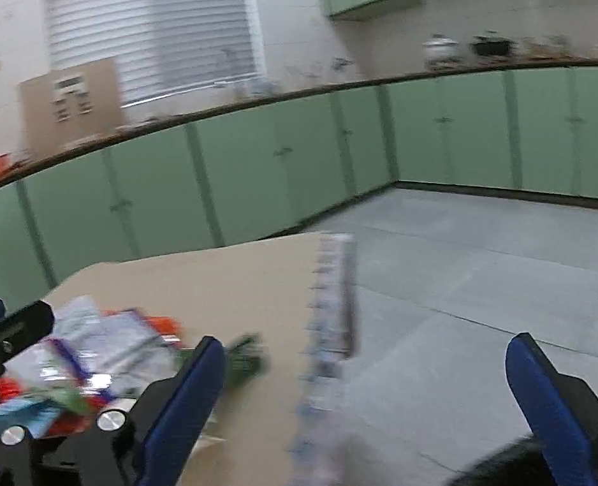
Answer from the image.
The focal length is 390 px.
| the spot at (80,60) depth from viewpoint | 184.4 centimeters |
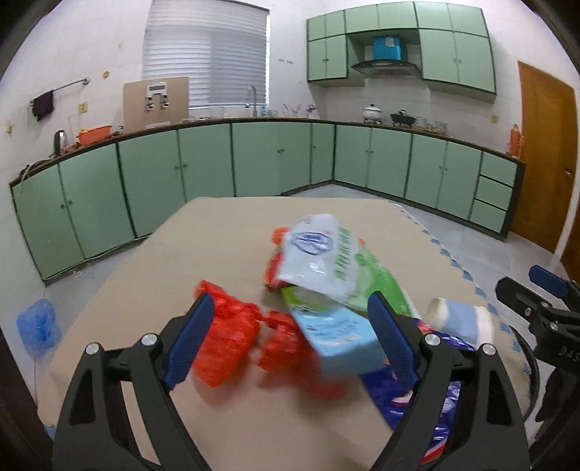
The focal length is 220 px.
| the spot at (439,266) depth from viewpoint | 29.7 centimeters |
